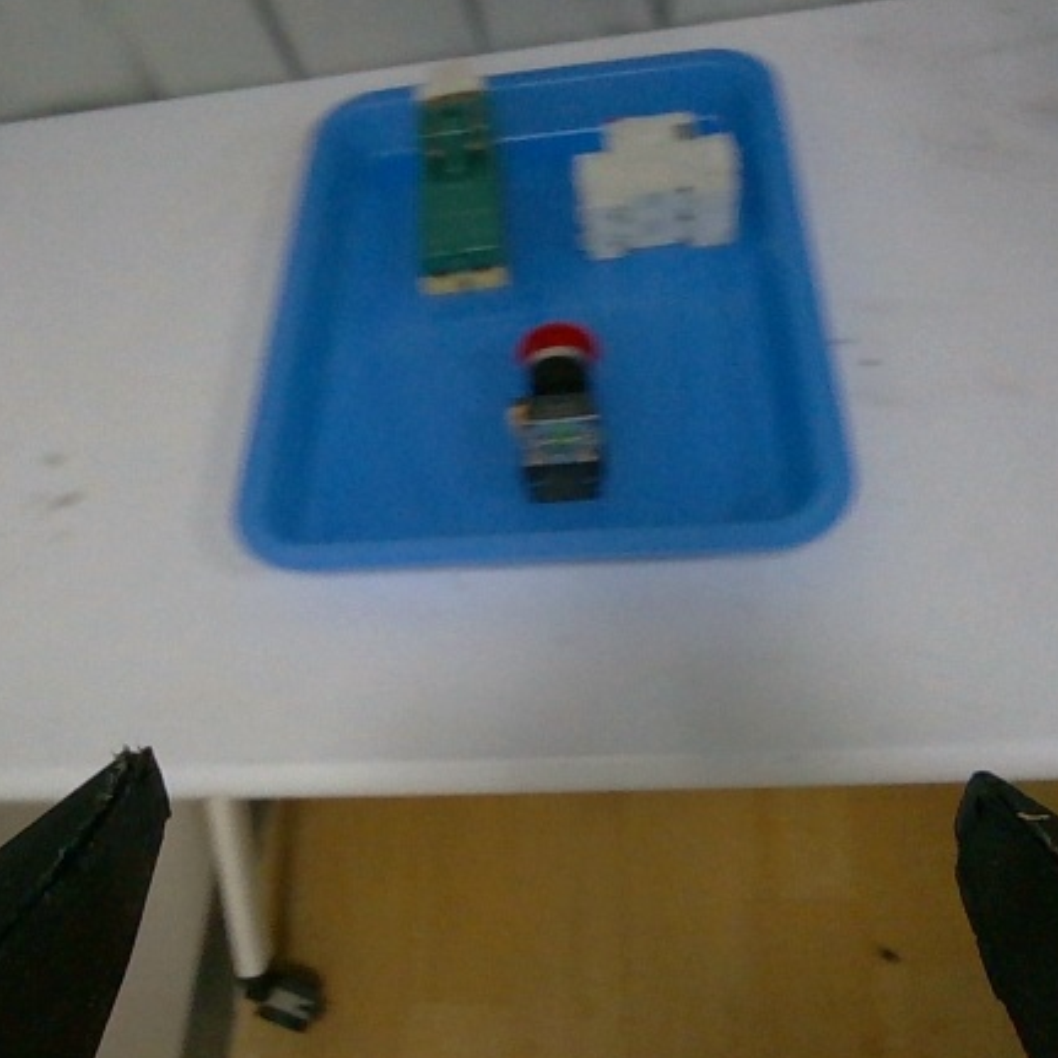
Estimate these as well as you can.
Prompt: To get to the blue tray @ (384, 450) in this view, which way must the white terminal block @ (661, 185) slide, left or right?
[A] left
[B] right
Response: [A] left

Prompt: Would you say the white terminal block @ (661, 185) is wider than 5 inches?
[A] No
[B] Yes
Response: [A] No

Prompt: Does the white terminal block @ (661, 185) need to move down or up in the image so that it reaches the blue tray @ (384, 450)?
[A] up
[B] down
Response: [B] down

